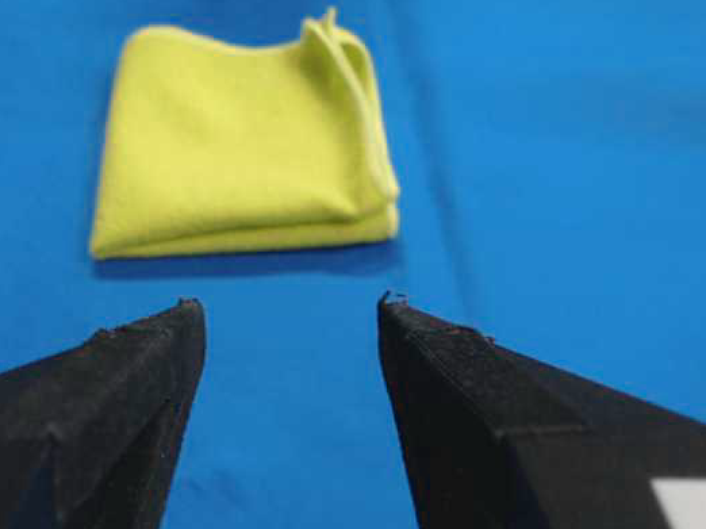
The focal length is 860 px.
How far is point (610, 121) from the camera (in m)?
0.448
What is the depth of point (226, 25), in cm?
51.5
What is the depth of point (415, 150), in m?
0.434
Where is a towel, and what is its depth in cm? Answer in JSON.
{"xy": [244, 138], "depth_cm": 42.4}
